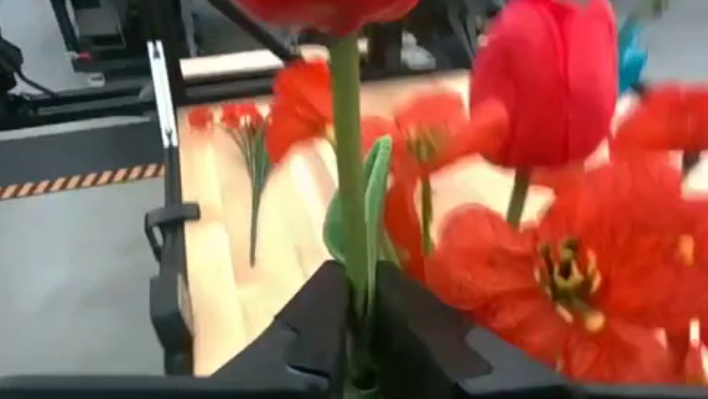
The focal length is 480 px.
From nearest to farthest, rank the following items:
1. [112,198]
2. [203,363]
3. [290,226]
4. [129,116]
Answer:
[203,363], [290,226], [129,116], [112,198]

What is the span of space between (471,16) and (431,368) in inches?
20.66

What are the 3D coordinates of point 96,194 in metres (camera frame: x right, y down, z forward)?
(-1.088, -0.022, 1.909)

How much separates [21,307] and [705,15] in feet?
16.192

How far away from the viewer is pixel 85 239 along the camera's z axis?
1698mm

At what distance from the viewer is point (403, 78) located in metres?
0.841

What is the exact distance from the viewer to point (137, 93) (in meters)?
0.720

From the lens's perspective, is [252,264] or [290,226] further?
[290,226]

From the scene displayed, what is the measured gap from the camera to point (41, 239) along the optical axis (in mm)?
1686

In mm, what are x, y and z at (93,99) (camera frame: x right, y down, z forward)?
(-410, -158, 710)

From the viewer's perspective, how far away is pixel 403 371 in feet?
0.257

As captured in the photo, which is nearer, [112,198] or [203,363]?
[203,363]

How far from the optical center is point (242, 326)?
0.423 metres

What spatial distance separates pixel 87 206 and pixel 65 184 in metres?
0.214

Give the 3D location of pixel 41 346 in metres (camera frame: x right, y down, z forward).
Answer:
(-0.933, 0.440, 1.338)

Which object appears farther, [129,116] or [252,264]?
[129,116]

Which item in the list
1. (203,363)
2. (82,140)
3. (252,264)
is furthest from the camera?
(82,140)

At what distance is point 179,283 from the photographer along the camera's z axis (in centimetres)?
39.8

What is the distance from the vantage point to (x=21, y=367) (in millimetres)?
1284

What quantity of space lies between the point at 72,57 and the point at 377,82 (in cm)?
246.0

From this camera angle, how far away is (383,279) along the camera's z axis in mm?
94

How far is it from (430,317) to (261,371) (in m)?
0.030

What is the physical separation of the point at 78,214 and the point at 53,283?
36.6 cm
